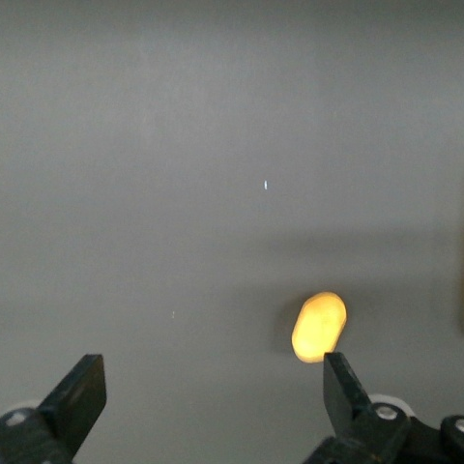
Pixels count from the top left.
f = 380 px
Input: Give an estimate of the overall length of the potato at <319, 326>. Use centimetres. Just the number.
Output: 9.8
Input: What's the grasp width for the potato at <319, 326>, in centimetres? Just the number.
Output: 5.8
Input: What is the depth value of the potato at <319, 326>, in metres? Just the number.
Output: 0.459
